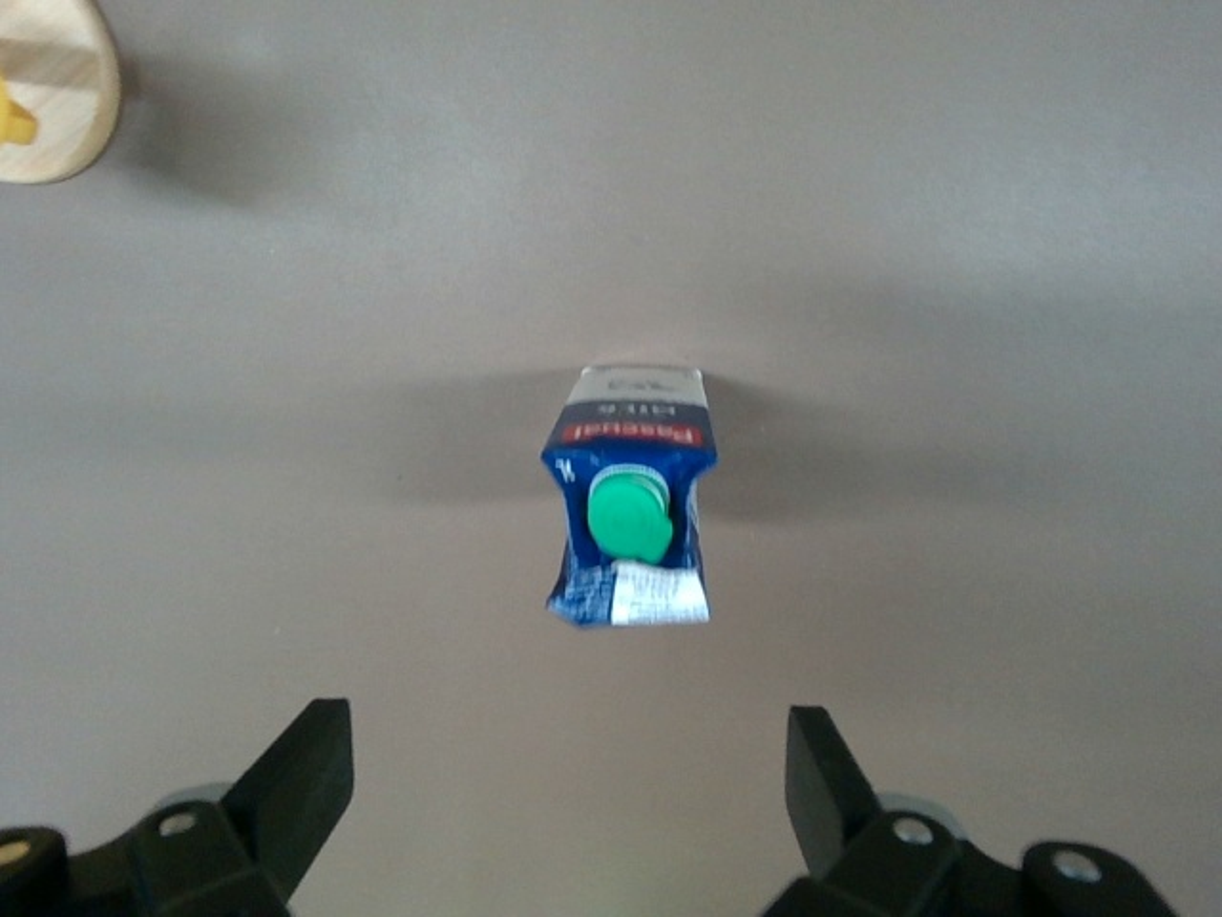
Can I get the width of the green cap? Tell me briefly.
The width of the green cap is 3.1 cm.
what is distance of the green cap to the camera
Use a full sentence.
From the look of it, the green cap is 28.3 cm from the camera.
